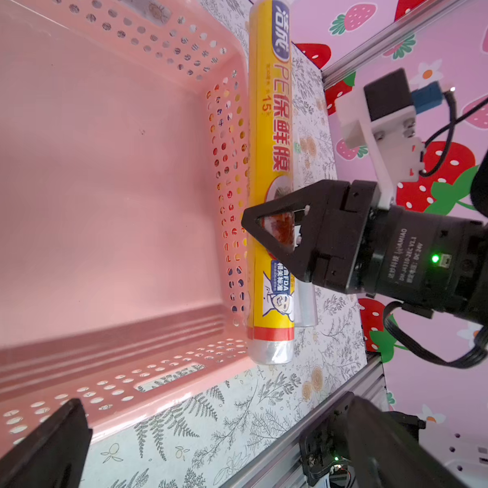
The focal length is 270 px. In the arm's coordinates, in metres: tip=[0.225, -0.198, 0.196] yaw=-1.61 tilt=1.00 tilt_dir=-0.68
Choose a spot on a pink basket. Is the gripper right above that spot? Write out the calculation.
Pink basket: pixel (102, 99)
Going straight down, the gripper lands at: (69, 363)
Gap right in the image ≈ -0.005 m (measured parallel to the ground, though from here the point appears right of the landing spot)
Gap up in the image ≈ 0.241 m
Image right, in the arm's axes = (cos(yaw), sin(yaw)) = (cos(-1.61), sin(-1.61)) = (-0.039, -0.999)
Image up, in the arm's axes = (-sin(yaw), cos(yaw)) = (0.999, -0.039)
Move = gap right · image right + gap up · image up = -0.005 · (-0.039, -0.999) + 0.241 · (0.999, -0.039) = (0.241, -0.004) m
New position = tip + move = (0.225, -0.198) + (0.241, -0.004) = (0.466, -0.202) m
Length of the move = √(0.241² + (-0.004)²) = 0.241 m
Lined up (within 0.02 m)? 0.241 ≥ 0.02, so no
